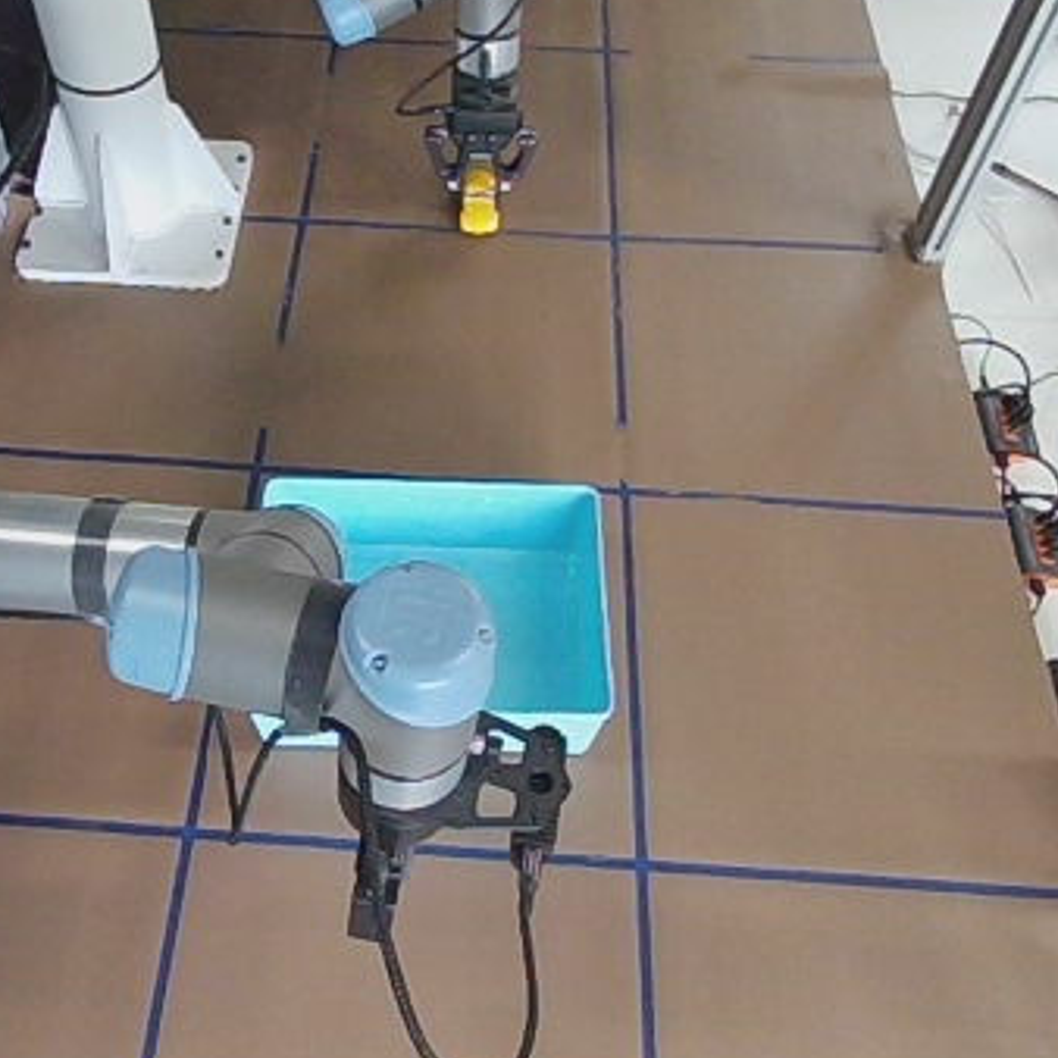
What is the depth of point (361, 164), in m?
1.55
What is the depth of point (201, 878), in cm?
100.0
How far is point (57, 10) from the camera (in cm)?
120.5
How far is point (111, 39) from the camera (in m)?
1.23
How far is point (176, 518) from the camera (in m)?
0.71
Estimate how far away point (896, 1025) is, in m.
0.93
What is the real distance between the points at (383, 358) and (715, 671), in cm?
51.9
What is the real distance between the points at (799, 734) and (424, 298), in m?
0.66
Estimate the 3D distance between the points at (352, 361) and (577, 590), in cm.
39.2
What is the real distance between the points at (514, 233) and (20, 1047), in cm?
105.1
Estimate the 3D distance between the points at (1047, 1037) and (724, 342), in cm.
77.1
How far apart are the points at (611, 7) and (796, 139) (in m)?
0.39
